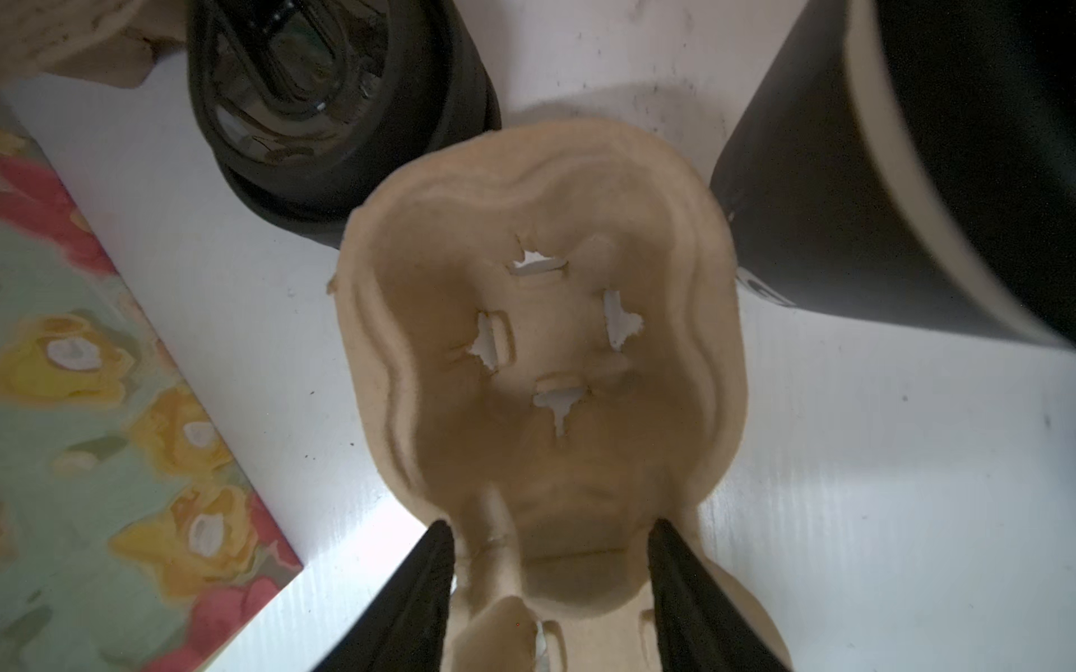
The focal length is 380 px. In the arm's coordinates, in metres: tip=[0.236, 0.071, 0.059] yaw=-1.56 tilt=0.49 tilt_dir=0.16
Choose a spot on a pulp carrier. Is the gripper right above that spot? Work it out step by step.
Pulp carrier: pixel (548, 331)
Spot straight below the gripper: (547, 528)
Gap right in the image: about -0.002 m
Gap up in the image: about 0.051 m
Image right, in the arm's axes = (cos(yaw), sin(yaw)) = (cos(-1.56), sin(-1.56)) = (0.011, -1.000)
Image up, in the arm's axes = (-sin(yaw), cos(yaw)) = (1.000, 0.011)
Move = gap right * image right + gap up * image up = -0.002 * (0.011, -1.000) + 0.051 * (1.000, 0.011) = (0.051, 0.003) m
Goal = tip + move = (0.236, 0.071) + (0.051, 0.003) = (0.287, 0.074) m
Distance to move = sqrt(0.051^2 + 0.003^2) = 0.051 m
Lined up (within 0.02 m)? 0.051 >= 0.02, so no
